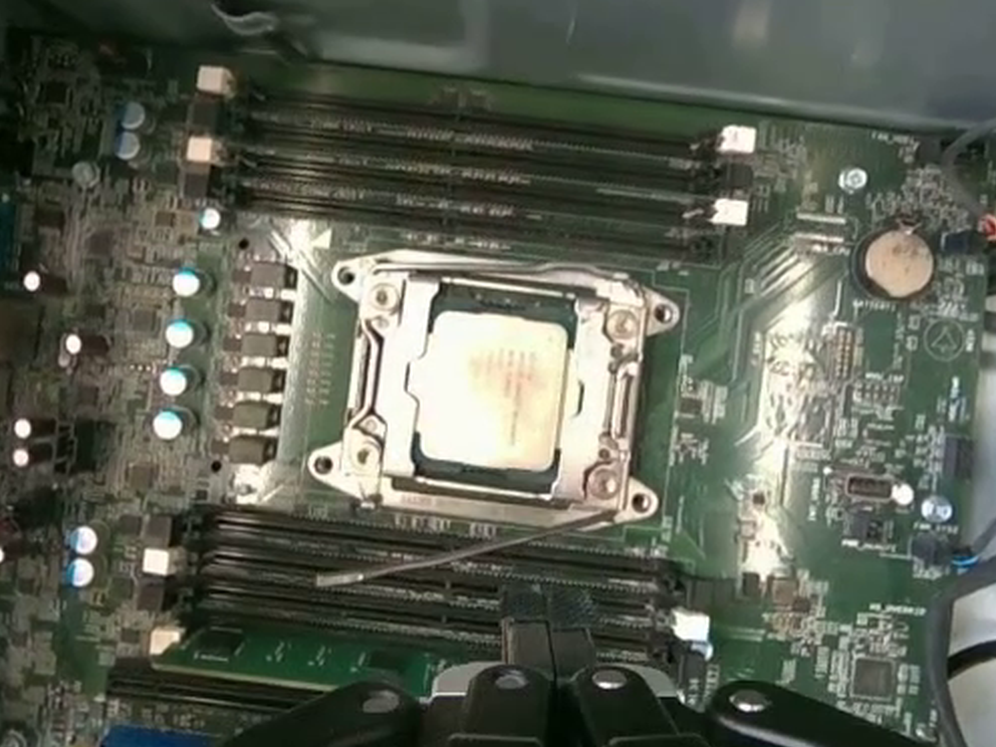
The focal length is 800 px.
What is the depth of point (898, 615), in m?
0.237
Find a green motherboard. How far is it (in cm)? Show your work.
Position in the image: (806, 260)
Endpoints: (63, 421), (960, 507)
Size in pixels = √((960 − 63)² + (507 − 421)²) = 901 px
True size ≈ 27.1 cm
Distance = focal length × true size / size in pixels = 800 × 27.1 / 901 = 24.1 cm
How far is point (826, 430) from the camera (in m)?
0.238
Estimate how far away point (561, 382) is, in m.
0.231
